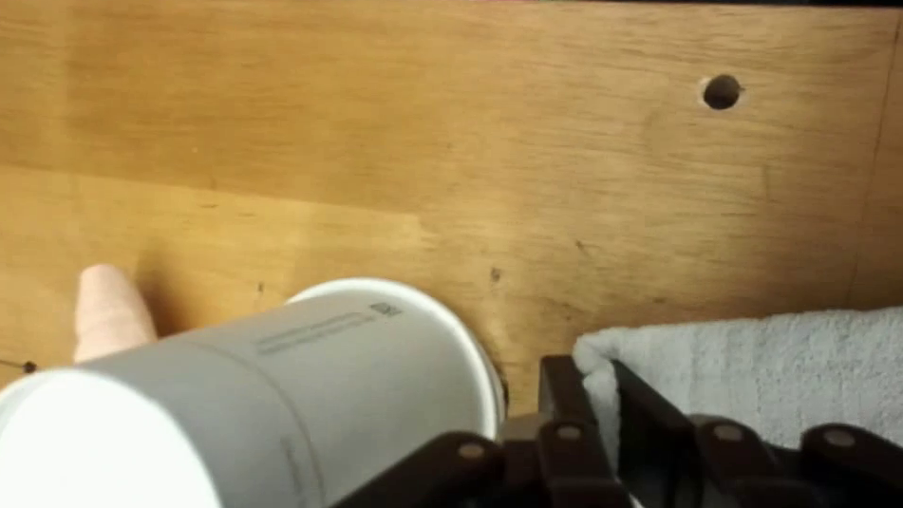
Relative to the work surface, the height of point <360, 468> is seventy-five millimetres.
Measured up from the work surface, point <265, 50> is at zero millimetres.
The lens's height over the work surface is two hundred ten millimetres.
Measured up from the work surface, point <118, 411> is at one hundred sixteen millimetres.
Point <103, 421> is one hundred fifteen millimetres above the work surface.
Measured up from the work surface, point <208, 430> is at one hundred twelve millimetres.
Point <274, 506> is one hundred three millimetres above the work surface.
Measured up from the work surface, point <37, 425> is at one hundred fourteen millimetres.
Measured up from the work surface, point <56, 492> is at one hundred thirteen millimetres.
